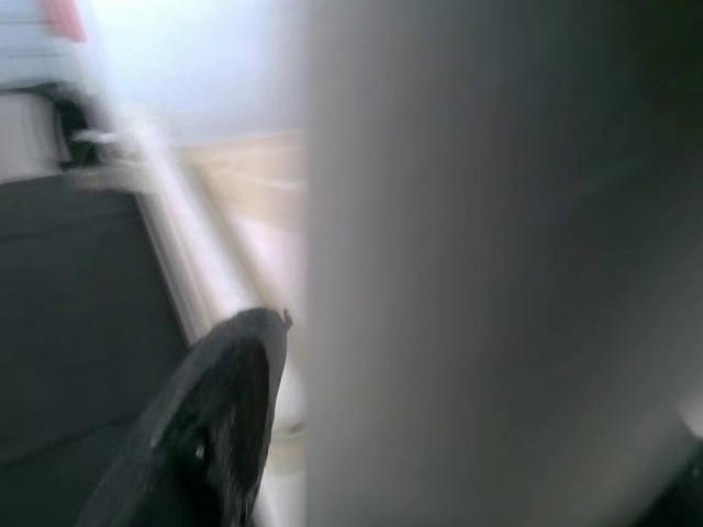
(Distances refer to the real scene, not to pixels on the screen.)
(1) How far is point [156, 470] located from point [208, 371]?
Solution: 1.6 centimeters
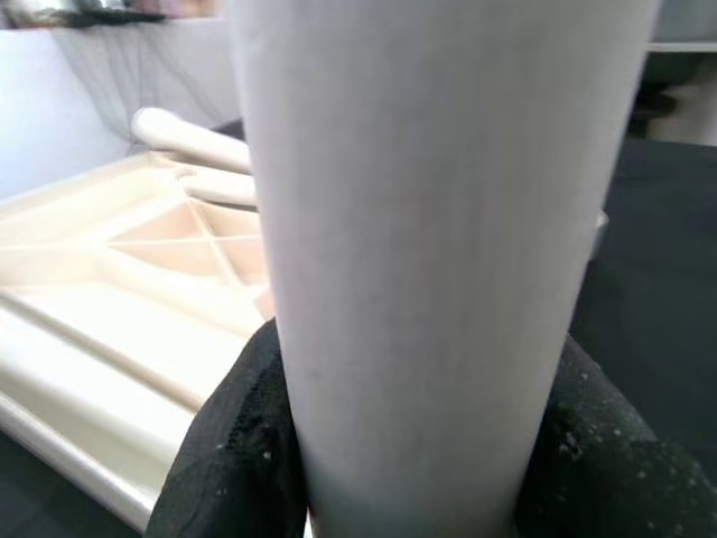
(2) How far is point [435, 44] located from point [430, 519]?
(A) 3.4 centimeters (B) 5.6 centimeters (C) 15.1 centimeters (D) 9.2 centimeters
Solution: (B)
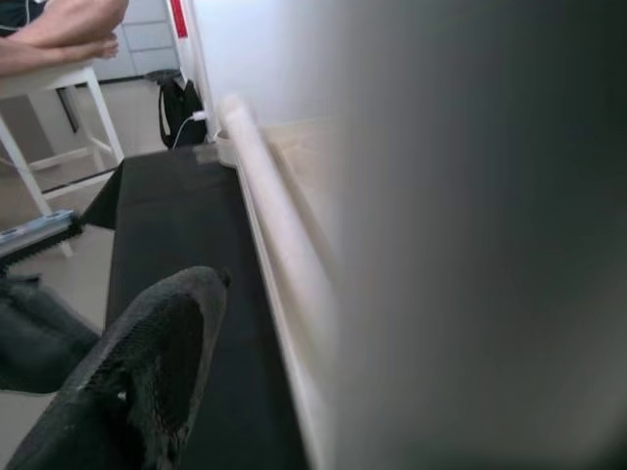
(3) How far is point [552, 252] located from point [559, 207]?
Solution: 1.9 centimeters
